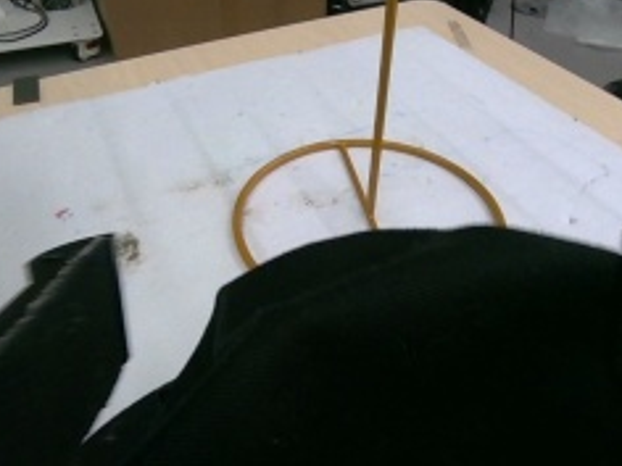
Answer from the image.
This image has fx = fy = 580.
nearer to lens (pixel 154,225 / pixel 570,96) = pixel 154,225
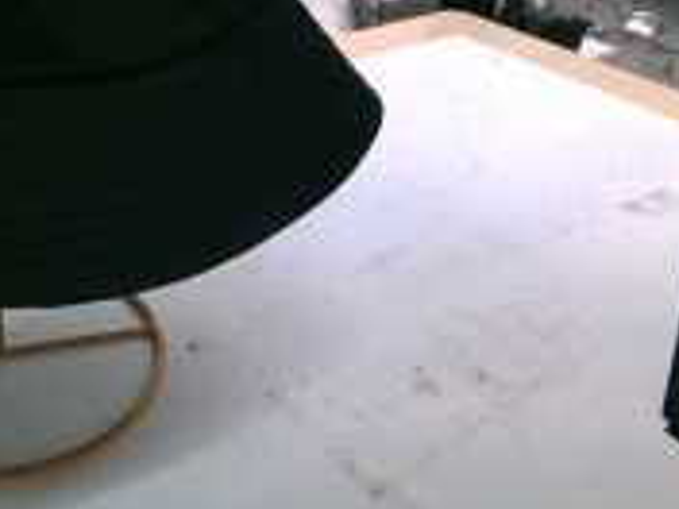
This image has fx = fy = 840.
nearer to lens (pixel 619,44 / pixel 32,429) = pixel 32,429
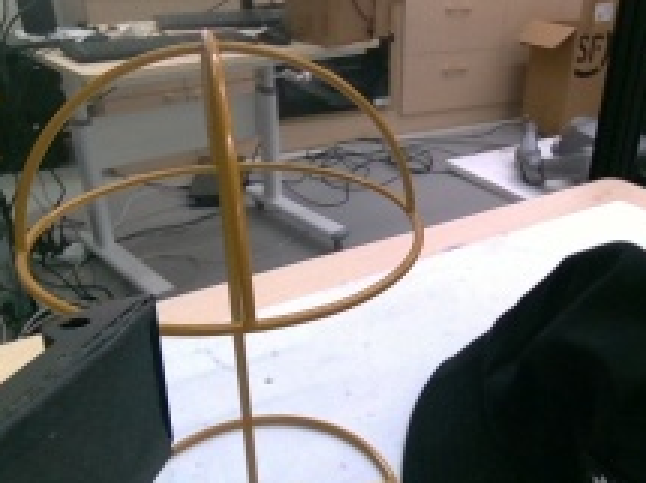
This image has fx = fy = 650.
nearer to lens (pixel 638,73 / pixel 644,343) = pixel 644,343
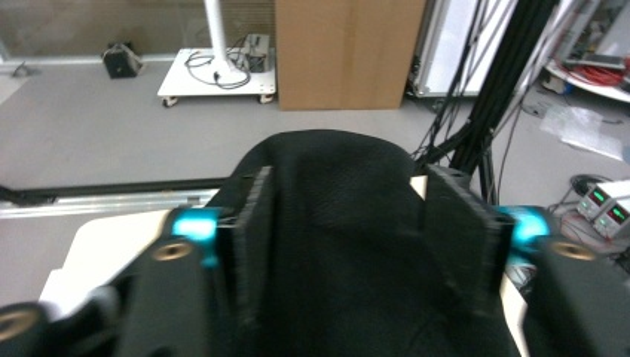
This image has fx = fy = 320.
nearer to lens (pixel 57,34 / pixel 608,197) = pixel 608,197
